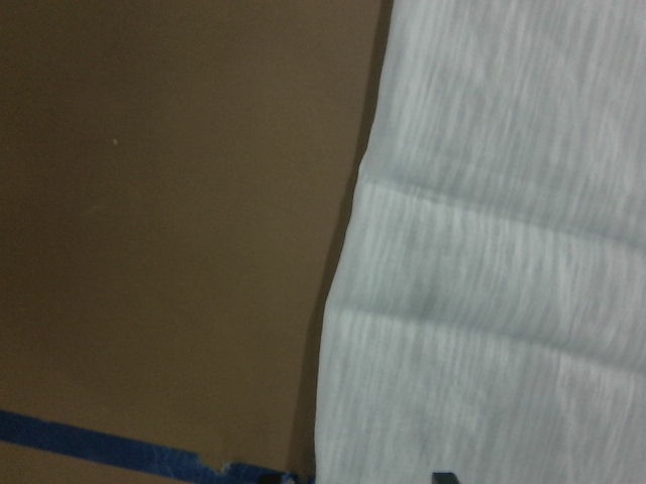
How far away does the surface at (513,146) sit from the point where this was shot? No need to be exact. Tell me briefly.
Around 0.16 m.
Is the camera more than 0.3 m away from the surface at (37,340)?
No.
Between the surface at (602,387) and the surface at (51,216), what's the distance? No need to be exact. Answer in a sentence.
The distance is about 0.20 m.
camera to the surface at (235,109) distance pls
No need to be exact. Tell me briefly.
About 0.16 m from the camera.
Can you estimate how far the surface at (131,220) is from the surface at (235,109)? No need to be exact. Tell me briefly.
Roughly 0.05 m.
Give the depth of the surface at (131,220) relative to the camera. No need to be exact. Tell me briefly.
0.16 m or so.
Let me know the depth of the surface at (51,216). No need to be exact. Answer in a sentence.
Its depth is about 0.16 m.
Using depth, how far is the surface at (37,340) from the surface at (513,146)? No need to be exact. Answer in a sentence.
I get 0.17 m.
